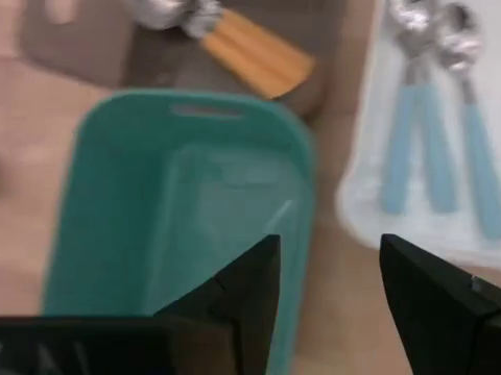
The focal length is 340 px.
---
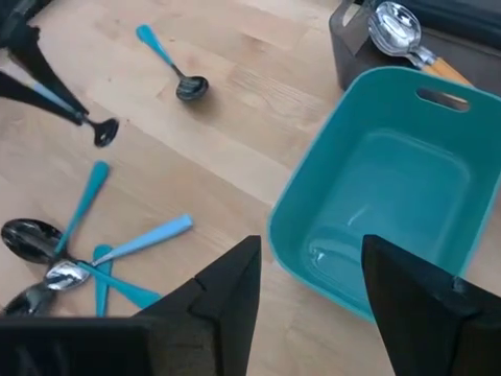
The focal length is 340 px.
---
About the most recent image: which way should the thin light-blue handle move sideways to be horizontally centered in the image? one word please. Right
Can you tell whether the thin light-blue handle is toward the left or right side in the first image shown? Right
